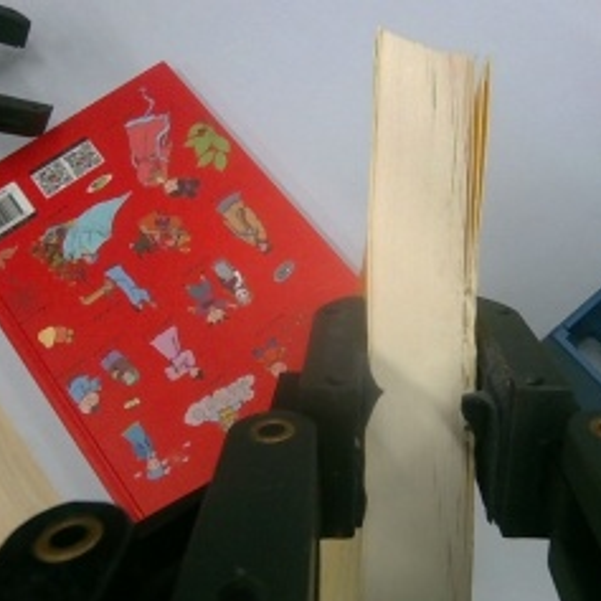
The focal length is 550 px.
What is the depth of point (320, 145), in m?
0.359
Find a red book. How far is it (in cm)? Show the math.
Position in the image: (150, 267)
Endpoints: (30, 369), (285, 199)
Apparent size = sqrt((285 - 30)^2 + (369 - 199)^2) = 306 px
Actual size ≈ 17.3 cm
Depth = focal length * actual size / apparent size = 550 * 17.3 / 306 = 31.1 cm
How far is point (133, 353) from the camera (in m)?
0.306
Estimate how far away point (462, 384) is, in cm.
8.8
